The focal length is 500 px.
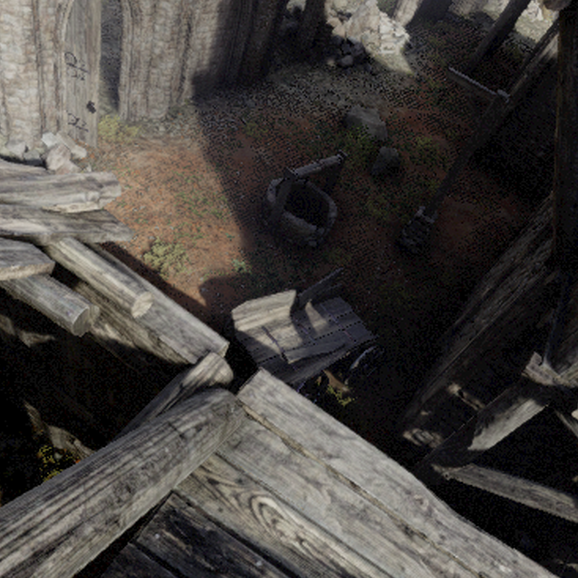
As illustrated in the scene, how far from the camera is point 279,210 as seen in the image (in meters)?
13.1

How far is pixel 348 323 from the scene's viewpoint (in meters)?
11.4

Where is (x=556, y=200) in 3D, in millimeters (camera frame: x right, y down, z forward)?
(3719, -1193, 6835)

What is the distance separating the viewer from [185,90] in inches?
628

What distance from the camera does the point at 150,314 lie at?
4.36m

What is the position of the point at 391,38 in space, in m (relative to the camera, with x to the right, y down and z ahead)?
(4.63, -10.93, 23.01)

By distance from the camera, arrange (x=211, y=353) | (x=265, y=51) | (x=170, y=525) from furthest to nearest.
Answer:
(x=265, y=51), (x=211, y=353), (x=170, y=525)

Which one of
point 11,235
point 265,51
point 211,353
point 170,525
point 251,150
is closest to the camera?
point 170,525

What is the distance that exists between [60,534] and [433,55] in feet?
82.4

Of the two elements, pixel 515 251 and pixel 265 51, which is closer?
pixel 515 251

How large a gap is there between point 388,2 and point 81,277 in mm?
27561

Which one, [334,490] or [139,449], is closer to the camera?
[139,449]

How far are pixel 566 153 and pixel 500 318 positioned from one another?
2733 millimetres

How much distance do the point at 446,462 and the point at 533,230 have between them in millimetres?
6641

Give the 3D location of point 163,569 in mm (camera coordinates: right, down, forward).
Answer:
(-817, 1848, 3223)

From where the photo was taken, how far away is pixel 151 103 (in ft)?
49.7

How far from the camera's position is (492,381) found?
8566 mm

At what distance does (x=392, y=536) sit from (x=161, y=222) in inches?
412

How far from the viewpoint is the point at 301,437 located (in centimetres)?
400

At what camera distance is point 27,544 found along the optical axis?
6.55 feet

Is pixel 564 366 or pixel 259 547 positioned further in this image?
pixel 564 366

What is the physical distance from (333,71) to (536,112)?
7.68m

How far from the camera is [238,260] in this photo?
12758 millimetres
